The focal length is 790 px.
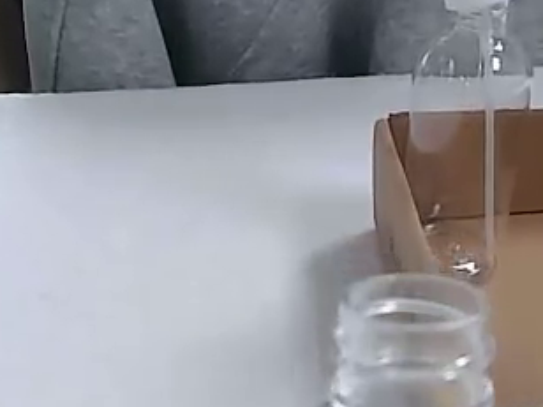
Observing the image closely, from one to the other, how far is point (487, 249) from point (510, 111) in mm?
70

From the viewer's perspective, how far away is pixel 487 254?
0.338 m

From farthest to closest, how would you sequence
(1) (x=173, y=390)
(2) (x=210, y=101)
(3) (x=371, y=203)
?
(2) (x=210, y=101) > (3) (x=371, y=203) > (1) (x=173, y=390)

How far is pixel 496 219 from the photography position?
0.328 m

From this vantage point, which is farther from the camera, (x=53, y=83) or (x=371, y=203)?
(x=53, y=83)

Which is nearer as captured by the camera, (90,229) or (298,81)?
(90,229)

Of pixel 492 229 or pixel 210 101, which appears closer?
pixel 492 229

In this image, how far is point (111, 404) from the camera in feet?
1.045

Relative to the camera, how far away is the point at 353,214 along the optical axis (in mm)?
411

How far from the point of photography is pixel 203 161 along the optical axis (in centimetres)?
47.2

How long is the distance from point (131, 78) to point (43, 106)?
0.062 m

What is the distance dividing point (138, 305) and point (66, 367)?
4.3 centimetres

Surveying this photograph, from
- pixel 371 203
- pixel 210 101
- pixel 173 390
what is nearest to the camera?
pixel 173 390

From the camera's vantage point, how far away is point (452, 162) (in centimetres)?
30.9

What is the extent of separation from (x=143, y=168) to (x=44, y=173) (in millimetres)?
55

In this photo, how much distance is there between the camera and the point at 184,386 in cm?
32.2

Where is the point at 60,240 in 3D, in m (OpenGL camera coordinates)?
(-0.105, -0.019, -0.418)

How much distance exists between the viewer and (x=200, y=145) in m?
0.488

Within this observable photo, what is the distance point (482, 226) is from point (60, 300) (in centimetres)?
19.4

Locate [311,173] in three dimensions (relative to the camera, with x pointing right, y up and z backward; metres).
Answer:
(0.022, 0.017, -0.448)

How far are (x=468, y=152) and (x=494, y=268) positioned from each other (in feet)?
0.248

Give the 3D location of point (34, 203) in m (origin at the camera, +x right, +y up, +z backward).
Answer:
(-0.126, -0.001, -0.448)

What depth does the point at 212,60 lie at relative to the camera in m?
0.592
